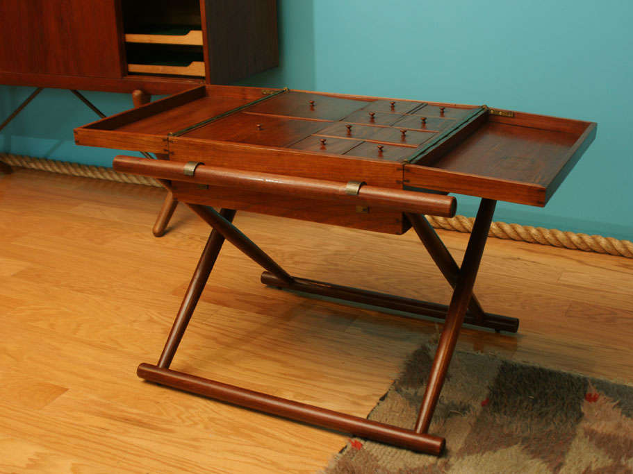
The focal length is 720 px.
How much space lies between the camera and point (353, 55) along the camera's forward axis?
9.05 feet

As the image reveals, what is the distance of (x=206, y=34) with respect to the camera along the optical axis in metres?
2.44

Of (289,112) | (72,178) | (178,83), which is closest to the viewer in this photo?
(289,112)

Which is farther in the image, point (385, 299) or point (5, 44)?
point (5, 44)

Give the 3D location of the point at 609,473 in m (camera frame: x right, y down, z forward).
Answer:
(0.61, 0.49, 1.50)

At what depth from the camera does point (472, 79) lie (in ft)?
8.53

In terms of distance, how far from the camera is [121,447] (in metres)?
1.65

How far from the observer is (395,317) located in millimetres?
2180

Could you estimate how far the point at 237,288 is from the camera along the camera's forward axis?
7.79 ft

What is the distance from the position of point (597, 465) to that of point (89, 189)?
8.33ft

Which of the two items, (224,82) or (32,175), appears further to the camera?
(32,175)

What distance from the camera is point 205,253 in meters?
1.90

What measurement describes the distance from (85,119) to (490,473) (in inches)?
106

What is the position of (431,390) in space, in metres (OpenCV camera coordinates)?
(0.25, 0.34, 1.60)

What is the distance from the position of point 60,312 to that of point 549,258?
1636 millimetres

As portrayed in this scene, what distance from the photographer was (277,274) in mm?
2257

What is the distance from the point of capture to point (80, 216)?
119 inches

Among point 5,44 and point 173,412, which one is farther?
point 5,44

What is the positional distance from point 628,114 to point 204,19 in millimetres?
1452

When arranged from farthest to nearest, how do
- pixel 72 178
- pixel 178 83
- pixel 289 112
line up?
1. pixel 72 178
2. pixel 178 83
3. pixel 289 112

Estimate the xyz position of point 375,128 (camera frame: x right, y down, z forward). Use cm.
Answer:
(14, -26, 171)

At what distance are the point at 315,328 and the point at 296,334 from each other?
6 cm

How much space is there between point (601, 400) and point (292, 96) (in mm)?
1141
